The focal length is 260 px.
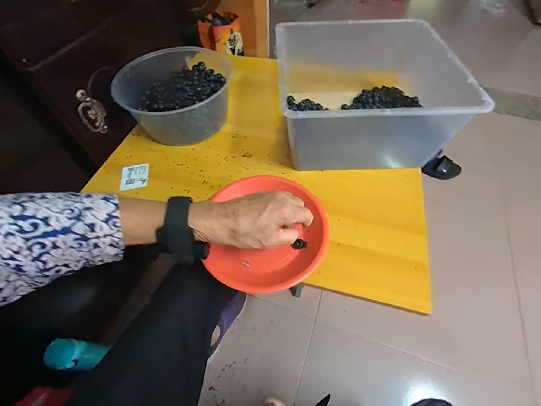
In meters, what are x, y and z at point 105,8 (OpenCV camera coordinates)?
(-0.311, -0.367, 0.486)

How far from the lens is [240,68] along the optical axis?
67.4 cm

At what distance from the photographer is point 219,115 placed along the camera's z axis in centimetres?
56.3

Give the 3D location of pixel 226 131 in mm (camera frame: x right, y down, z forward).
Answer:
(-96, -155, 560)

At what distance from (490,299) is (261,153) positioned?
0.92 meters

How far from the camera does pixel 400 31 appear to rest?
20.82 inches

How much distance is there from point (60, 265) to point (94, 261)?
0.03 meters

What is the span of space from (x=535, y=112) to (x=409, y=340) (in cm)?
136.9

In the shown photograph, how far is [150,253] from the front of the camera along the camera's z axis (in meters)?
0.86

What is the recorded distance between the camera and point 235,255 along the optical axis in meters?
0.39

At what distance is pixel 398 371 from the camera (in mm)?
693

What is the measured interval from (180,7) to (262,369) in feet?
5.03

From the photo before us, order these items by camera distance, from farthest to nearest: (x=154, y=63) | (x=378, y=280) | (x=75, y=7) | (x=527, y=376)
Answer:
(x=527, y=376) > (x=154, y=63) > (x=75, y=7) > (x=378, y=280)

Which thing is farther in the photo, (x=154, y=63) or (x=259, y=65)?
(x=259, y=65)

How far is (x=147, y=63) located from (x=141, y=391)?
24.01 inches

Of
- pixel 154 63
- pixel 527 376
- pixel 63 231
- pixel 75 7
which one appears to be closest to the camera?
pixel 63 231

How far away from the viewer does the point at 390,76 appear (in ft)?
1.95

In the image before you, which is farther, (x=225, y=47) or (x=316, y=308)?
(x=225, y=47)

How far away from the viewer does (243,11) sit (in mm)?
1353

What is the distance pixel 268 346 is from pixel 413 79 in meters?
0.79

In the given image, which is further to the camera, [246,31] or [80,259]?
[246,31]

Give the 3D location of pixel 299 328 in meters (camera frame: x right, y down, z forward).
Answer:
(0.087, 0.379, 0.776)

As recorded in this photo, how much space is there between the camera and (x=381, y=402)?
0.67 meters
